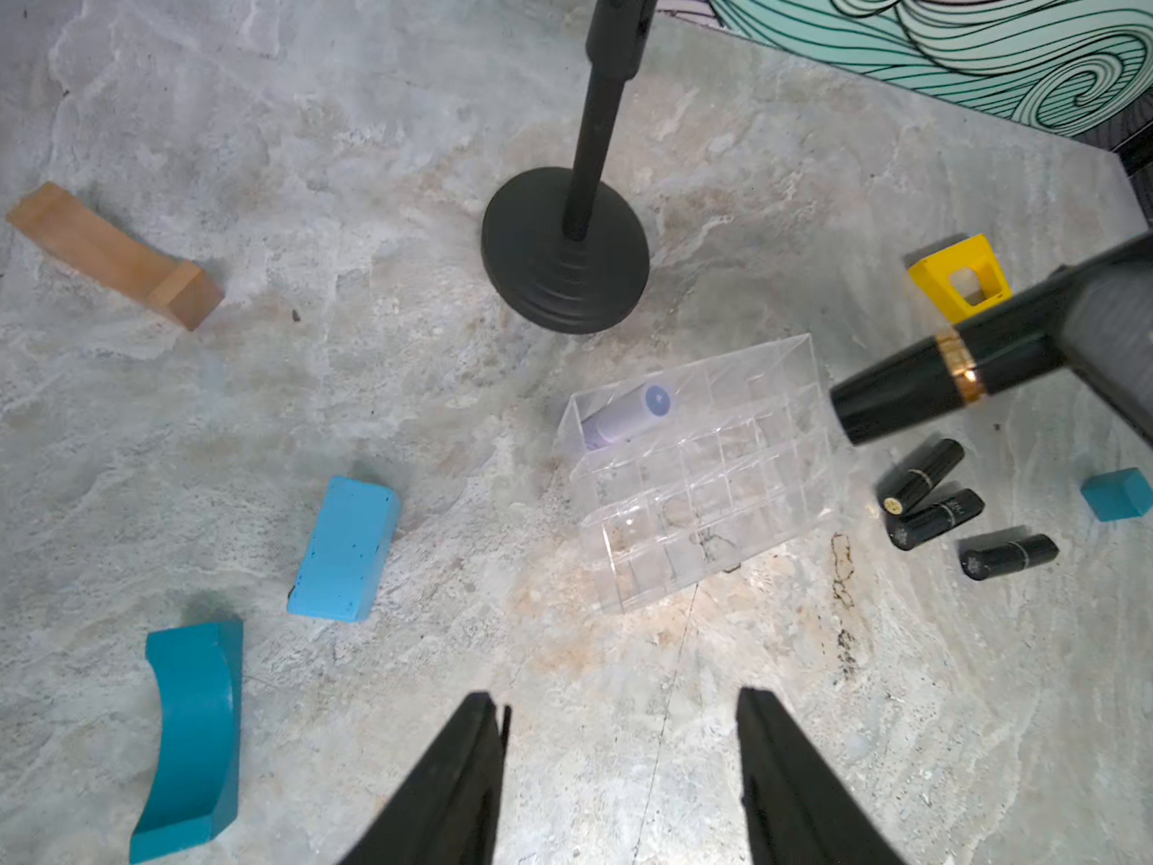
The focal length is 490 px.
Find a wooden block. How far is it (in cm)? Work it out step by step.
Pixel: (112, 254)
Endpoints: (99, 283), (127, 234)
Span in the image = √((127 − 99)² + (283 − 234)²) = 56 px
Real span ≈ 2.7 cm
Depth = focal length × real span ÷ span in the image = 490 × 2.7 ÷ 56 = 23.6 cm
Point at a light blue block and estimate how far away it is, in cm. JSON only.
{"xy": [346, 551], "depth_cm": 21.7}
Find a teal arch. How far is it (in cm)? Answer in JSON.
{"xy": [194, 725], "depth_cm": 20.2}
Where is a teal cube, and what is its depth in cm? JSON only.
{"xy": [1118, 495], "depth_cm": 39.2}
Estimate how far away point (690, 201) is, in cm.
37.7
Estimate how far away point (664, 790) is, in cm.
25.3
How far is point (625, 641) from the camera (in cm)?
26.9
